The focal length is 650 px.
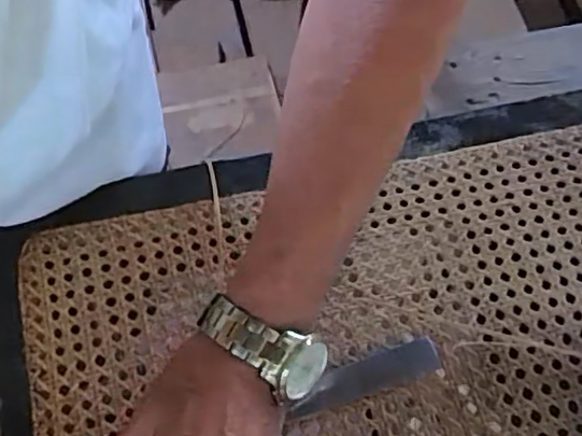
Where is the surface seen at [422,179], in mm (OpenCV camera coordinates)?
(94, -26, 478)

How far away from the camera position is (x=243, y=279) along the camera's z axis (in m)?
0.361

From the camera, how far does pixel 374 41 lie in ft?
1.149

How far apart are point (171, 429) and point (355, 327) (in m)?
0.145

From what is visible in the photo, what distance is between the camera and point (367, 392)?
40.7cm

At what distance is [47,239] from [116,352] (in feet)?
0.324

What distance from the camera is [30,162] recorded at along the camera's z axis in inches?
13.93

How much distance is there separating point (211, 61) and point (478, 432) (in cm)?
127.8

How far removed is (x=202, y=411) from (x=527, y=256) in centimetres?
25.1

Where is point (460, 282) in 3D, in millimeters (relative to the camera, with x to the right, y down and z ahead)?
(115, 45, 443)

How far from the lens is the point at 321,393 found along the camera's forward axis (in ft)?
1.339

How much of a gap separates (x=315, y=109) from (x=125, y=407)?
0.712 ft

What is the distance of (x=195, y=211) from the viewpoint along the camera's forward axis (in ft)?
1.530

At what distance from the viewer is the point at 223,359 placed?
1.140 ft

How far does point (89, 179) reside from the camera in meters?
0.437

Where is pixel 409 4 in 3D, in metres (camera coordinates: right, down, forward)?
(0.058, -0.104, 0.339)

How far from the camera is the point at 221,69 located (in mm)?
1510

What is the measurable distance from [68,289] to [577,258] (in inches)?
13.68
